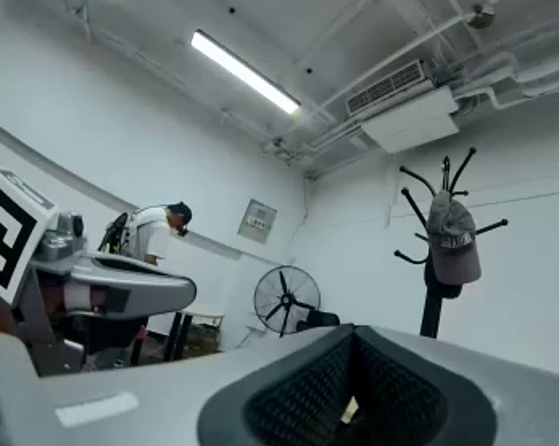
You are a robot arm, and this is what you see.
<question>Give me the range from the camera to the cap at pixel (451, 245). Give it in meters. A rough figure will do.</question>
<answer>0.5 m.</answer>
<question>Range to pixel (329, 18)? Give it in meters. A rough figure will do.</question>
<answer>1.8 m.</answer>
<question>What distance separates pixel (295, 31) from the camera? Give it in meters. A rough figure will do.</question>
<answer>2.0 m.</answer>
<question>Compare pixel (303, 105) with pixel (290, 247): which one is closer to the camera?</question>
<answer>Pixel (303, 105).</answer>
